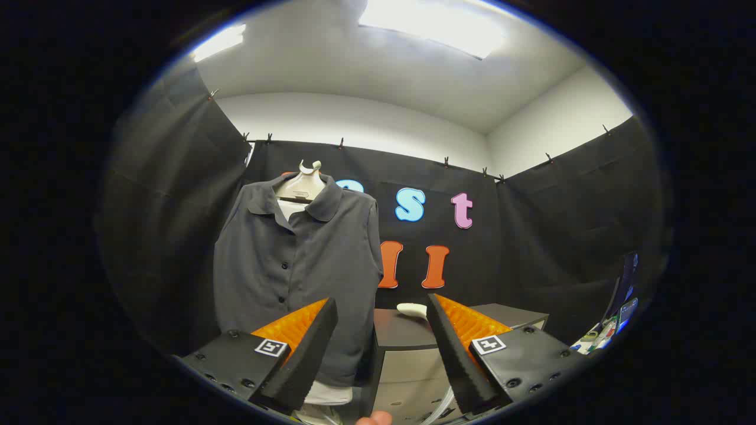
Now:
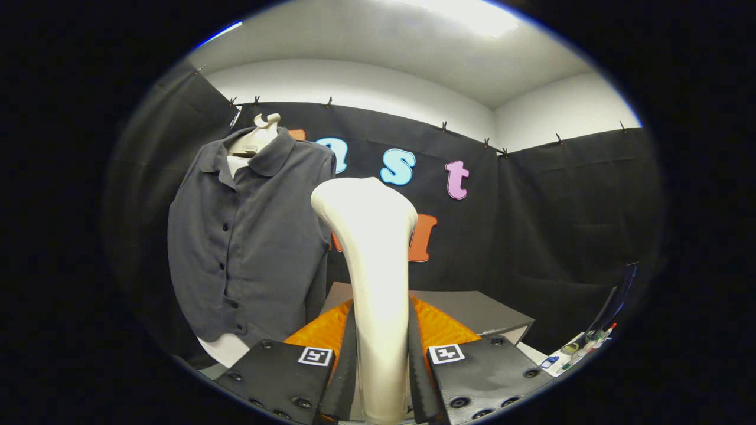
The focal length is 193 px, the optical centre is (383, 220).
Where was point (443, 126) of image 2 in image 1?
[445, 162]
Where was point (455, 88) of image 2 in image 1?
[449, 119]
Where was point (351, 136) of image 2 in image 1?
[365, 178]
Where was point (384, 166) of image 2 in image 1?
[398, 205]
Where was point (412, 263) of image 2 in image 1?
[430, 289]
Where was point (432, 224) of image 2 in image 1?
[444, 253]
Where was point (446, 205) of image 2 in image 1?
[456, 235]
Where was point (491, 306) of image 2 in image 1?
[508, 314]
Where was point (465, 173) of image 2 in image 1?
[469, 204]
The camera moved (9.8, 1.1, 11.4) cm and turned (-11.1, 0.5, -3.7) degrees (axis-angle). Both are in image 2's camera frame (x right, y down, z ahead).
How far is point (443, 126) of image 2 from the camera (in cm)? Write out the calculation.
Same point in image 1: (445, 162)
Lens distortion: too large to triangulate
Depth by eye ≈ 128.4 cm
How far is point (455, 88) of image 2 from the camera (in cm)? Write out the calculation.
Same point in image 1: (449, 119)
Lens distortion: too large to triangulate
Depth by eye ≈ 201.3 cm
